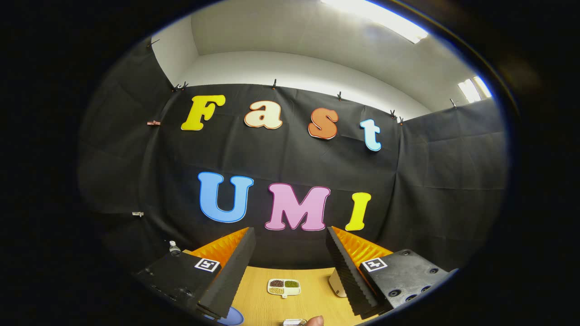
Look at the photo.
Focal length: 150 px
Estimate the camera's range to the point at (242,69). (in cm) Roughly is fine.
121 centimetres.
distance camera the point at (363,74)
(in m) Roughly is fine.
1.59 metres.
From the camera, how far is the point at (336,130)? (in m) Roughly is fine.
0.87 metres.
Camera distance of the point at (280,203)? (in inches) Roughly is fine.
30 inches.
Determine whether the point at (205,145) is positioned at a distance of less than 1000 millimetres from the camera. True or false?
True.
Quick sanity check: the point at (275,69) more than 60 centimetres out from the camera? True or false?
True.
